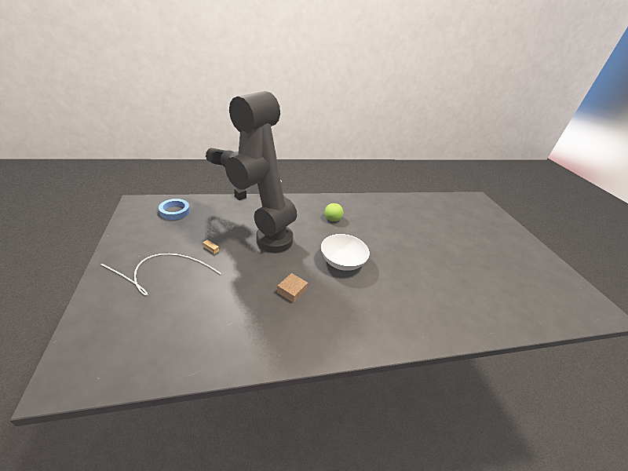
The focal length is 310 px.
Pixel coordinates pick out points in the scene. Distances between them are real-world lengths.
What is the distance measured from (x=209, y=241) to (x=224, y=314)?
0.954 feet

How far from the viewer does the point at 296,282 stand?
0.916m

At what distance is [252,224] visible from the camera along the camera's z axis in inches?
45.71

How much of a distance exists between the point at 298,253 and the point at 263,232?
0.138 meters

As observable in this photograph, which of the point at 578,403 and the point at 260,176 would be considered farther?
the point at 578,403

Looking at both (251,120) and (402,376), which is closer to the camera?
(251,120)

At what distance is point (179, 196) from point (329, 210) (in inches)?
23.68

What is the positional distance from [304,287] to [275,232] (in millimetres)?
200

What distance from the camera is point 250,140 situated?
0.866m

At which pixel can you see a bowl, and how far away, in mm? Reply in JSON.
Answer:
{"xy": [345, 252], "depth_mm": 1084}

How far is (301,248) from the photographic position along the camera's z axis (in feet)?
3.554

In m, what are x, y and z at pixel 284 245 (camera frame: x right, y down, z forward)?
(-0.098, 0.033, 1.041)

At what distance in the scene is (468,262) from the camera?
1124 mm

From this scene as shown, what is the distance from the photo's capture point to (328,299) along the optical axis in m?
0.917

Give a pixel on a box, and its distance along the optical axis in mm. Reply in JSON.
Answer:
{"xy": [292, 287], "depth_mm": 897}

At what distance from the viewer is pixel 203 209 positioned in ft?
3.939

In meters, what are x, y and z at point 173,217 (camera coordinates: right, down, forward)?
(-0.506, -0.063, 1.124)

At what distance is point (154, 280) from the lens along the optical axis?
90.0cm
